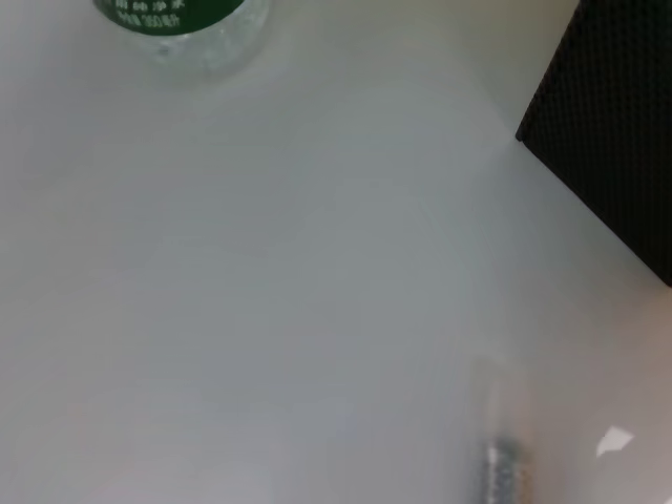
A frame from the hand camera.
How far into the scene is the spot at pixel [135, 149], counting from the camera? ~22.1 cm
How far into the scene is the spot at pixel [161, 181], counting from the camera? ~21.8 cm
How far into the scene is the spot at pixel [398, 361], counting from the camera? ~19.7 cm
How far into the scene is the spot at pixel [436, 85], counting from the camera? ~22.4 cm
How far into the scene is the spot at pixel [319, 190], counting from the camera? ~21.5 cm
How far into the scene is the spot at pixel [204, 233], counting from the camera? ~21.2 cm
